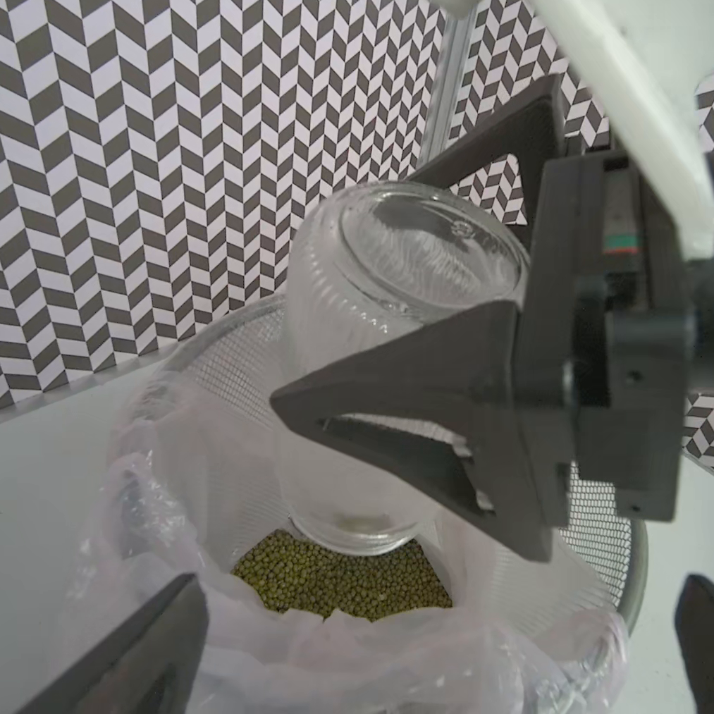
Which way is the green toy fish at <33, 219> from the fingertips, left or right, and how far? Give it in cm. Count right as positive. green toy fish not visible
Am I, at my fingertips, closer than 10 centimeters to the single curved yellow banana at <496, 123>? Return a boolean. not in view
